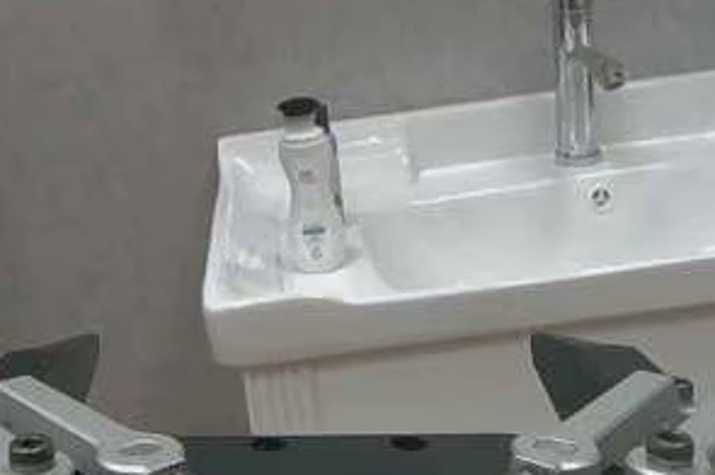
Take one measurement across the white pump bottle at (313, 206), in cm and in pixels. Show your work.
Real span ≈ 14.5 cm
Endpoints: (308, 97), (316, 271)
Apparent span = √((316 - 308)² + (271 - 97)²) = 174 px
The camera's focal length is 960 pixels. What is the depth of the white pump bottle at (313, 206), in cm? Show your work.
Distance = focal length × real span / apparent span = 960 × 14.5 / 174 = 80.0 cm
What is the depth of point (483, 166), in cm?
107.4
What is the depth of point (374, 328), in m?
0.652
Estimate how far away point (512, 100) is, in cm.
108.2
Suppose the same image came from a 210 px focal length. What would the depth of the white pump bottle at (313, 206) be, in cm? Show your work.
Distance = focal length × real span / apparent span = 210 × 14.5 / 174 = 17.5 cm
